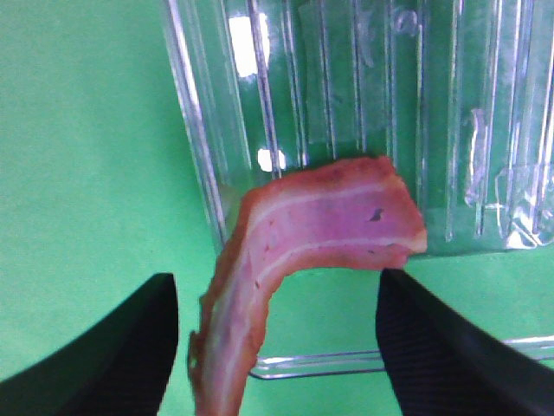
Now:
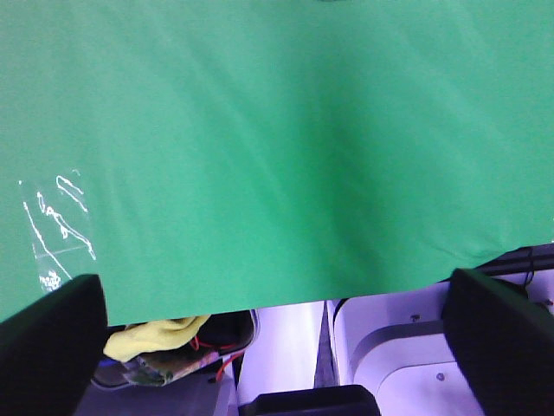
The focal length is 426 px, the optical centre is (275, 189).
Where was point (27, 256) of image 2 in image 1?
out of view
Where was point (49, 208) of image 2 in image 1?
out of view
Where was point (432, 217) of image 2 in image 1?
out of view
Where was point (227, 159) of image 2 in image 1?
out of view
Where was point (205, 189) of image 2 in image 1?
out of view
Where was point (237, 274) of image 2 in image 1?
out of view
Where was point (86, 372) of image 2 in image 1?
on the gripper
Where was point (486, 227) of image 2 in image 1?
out of view
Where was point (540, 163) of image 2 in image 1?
out of view
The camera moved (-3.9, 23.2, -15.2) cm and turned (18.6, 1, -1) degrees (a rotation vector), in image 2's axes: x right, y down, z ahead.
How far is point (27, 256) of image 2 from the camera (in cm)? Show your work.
Match in image 1: out of view, so can't triangulate
Depth ≈ 34.0 cm
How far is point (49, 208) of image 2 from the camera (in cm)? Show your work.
Match in image 1: out of view, so can't triangulate
Depth ≈ 33.6 cm
